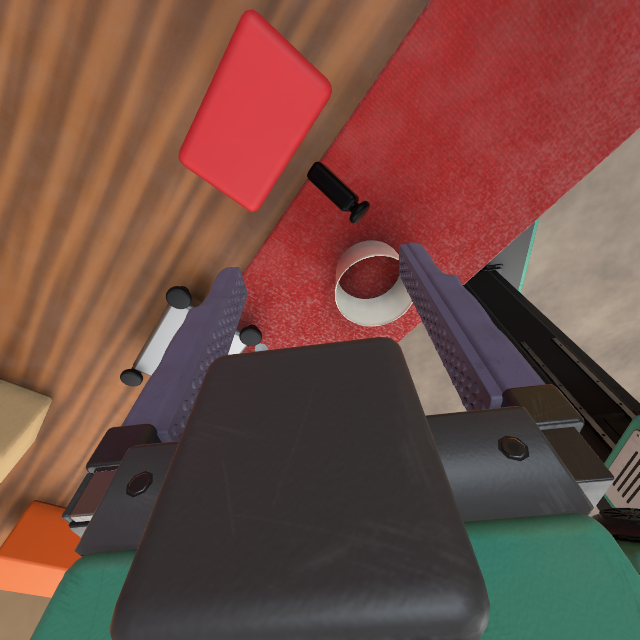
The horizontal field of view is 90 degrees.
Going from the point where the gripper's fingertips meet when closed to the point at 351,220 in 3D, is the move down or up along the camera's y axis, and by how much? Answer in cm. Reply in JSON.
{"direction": "up", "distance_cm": 8.0}

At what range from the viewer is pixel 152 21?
0.345 meters

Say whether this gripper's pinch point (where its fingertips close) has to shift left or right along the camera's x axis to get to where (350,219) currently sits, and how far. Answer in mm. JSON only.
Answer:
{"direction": "right", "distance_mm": 32}

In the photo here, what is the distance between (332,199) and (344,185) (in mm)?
19

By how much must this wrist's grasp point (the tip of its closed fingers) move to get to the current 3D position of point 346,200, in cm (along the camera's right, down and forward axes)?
(2.8, -10.0, 17.1)

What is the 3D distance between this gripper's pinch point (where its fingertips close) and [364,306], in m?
0.358

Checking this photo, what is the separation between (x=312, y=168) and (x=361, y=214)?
0.237ft

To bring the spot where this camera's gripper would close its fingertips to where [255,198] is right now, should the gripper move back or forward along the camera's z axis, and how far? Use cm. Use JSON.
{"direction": "forward", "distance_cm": 16.0}

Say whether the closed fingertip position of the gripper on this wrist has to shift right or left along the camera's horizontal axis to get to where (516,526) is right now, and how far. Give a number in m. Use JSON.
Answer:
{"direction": "right", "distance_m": 0.028}

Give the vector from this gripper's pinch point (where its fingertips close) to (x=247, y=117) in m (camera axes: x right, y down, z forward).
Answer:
(-0.065, -0.155, 0.121)

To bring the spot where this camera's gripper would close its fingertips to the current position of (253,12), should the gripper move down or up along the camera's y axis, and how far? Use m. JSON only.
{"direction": "up", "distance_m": 0.215}

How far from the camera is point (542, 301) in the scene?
1.492 metres

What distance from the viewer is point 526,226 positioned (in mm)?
470

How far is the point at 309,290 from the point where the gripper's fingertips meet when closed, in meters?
0.356

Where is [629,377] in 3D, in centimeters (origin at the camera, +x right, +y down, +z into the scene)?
(173.0, 32.1, 179.5)

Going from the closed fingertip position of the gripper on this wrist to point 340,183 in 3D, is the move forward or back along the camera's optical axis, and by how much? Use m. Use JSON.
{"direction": "forward", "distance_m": 0.171}

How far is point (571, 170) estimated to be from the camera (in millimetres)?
428

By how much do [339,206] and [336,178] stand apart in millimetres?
29

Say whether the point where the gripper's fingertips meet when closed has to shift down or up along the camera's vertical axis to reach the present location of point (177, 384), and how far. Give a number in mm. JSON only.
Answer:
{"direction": "down", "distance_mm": 45}

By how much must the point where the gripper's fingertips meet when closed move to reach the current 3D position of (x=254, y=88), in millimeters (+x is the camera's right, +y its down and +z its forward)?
(-56, -173, 109)
